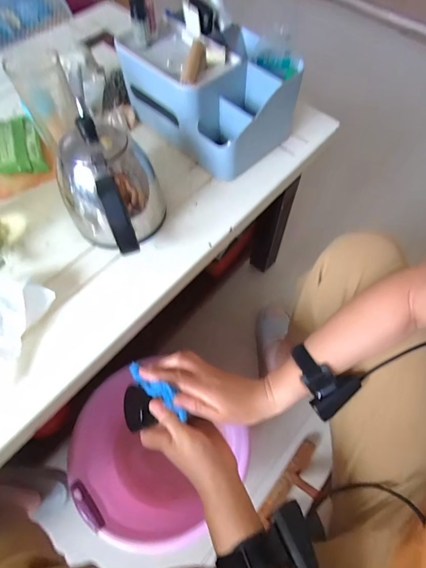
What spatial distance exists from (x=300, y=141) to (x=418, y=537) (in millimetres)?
581

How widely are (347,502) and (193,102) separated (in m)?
0.584

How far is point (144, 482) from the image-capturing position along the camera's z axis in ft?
2.443

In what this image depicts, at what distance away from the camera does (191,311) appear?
1.029m

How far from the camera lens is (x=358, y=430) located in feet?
1.264

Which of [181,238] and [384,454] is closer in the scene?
[384,454]

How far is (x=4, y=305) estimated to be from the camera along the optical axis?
15.23 inches

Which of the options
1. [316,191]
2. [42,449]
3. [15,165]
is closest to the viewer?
[15,165]

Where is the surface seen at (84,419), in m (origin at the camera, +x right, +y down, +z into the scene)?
(-0.287, 0.308, 0.697)

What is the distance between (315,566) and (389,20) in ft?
8.849

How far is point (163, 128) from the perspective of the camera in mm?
542

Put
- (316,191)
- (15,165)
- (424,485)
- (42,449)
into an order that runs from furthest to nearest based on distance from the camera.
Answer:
(316,191), (42,449), (15,165), (424,485)

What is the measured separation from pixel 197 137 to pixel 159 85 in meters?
0.086

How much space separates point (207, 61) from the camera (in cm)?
48.3

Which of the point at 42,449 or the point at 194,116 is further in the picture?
the point at 42,449

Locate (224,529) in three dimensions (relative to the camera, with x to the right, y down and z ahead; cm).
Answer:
(1.3, 25.4, 30.2)

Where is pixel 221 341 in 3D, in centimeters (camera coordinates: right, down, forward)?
(3.2, 19.9, 104.7)

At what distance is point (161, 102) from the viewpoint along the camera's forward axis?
496mm

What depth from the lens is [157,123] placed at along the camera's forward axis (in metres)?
0.545

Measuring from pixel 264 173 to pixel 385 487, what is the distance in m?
0.508

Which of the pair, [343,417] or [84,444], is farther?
[84,444]

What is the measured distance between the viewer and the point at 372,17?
6.722 feet

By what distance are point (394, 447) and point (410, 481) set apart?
0.132ft
